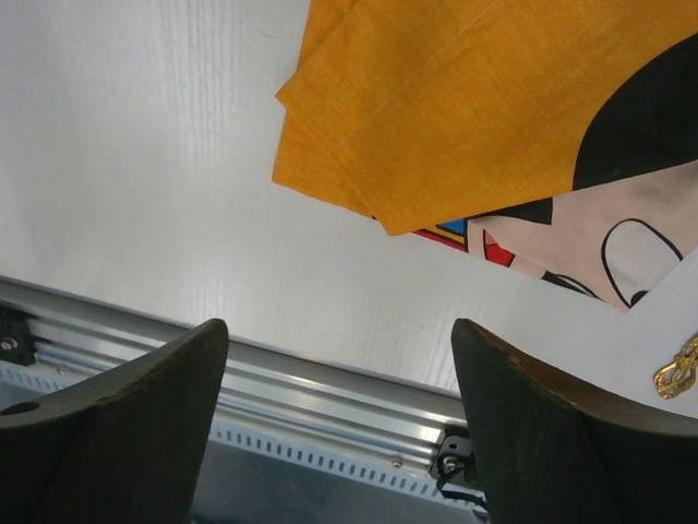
The distance from the gold spoon at 678,371 to the orange Mickey Mouse cloth at 458,109 is 9.6in.
The distance from the aluminium rail at 327,404 to the spot at pixel 266,277 is 5.6in.
The distance from the spot at pixel 302,444 to the spot at pixel 421,487 is 5.0in.
